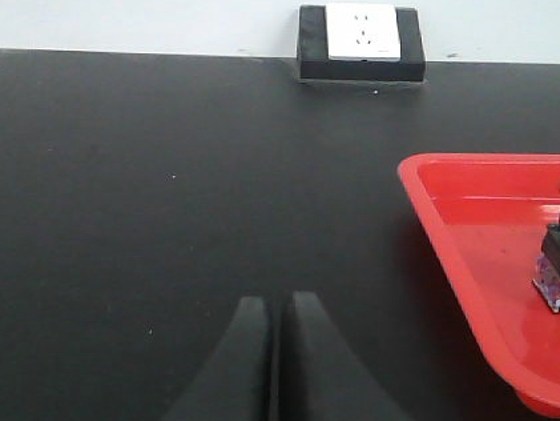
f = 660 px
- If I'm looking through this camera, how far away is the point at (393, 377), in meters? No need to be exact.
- The depth is 0.34 meters.
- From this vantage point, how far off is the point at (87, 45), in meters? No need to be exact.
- 0.83 meters from the camera.
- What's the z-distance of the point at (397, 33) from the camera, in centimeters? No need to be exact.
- Maybe 78 centimeters.
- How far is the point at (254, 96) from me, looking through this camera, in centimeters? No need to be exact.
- Around 71 centimeters.
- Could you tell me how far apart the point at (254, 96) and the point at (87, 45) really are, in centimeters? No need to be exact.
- I get 26 centimeters.
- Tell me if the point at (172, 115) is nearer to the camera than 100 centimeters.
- yes
